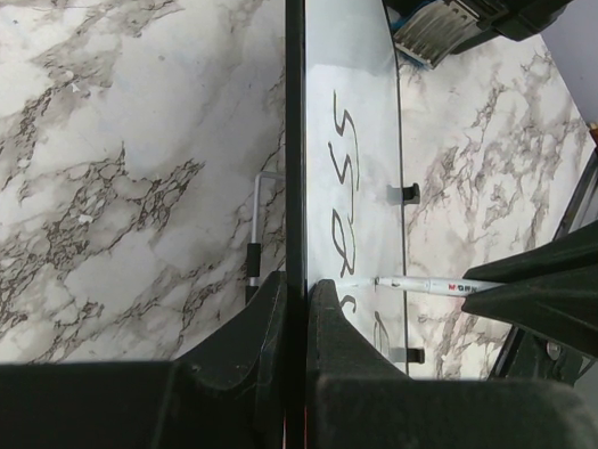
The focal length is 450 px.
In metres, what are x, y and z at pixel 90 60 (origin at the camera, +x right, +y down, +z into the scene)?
(-0.139, -0.109, 0.304)

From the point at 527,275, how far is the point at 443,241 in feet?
0.820

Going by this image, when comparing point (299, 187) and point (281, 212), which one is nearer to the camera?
point (299, 187)

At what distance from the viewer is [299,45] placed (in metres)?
0.139

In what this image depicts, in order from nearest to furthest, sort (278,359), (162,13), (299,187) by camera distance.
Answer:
(278,359)
(299,187)
(162,13)

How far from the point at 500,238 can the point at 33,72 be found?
49.1 centimetres

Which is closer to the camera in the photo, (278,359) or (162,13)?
(278,359)

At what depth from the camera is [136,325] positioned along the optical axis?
0.298 meters

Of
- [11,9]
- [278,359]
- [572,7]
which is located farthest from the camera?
[572,7]

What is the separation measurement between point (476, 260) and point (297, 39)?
16.78 inches

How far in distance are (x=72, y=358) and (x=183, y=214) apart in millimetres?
116

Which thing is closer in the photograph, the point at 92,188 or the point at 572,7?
the point at 92,188

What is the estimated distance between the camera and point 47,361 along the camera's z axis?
26.9 centimetres

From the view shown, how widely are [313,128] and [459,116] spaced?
0.422 m

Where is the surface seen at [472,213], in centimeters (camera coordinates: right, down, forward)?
(19.9, -1.2, 50.5)

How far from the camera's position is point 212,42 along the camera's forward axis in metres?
0.354

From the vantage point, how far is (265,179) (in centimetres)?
36.3

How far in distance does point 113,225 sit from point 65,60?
11.1 centimetres

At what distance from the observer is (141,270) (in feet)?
0.999

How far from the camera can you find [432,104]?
0.490 metres

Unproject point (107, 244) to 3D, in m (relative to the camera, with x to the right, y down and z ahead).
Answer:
(-0.125, 0.013, 0.295)

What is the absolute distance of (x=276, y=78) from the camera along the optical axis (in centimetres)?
38.2

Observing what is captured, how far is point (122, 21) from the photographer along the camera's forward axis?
1.047 ft
